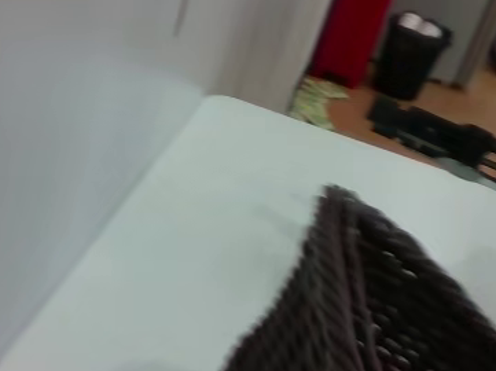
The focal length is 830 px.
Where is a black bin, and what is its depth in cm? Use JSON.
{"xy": [416, 40], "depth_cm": 288.0}
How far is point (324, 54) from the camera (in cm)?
294.6
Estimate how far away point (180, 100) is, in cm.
67.0
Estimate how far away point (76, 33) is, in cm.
37.2
